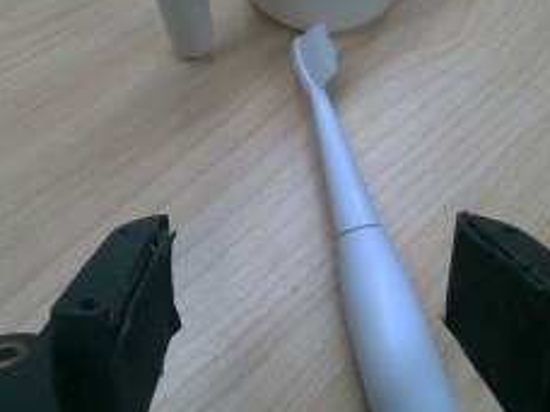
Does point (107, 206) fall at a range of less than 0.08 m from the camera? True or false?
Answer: False.
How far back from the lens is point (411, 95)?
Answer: Around 21.2 cm.
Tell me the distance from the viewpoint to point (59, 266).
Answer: Around 18.4 cm.
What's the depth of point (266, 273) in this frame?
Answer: Around 18.5 cm.
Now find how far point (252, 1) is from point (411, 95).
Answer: Around 7.8 cm.
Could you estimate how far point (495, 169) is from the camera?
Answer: Around 20.1 cm.
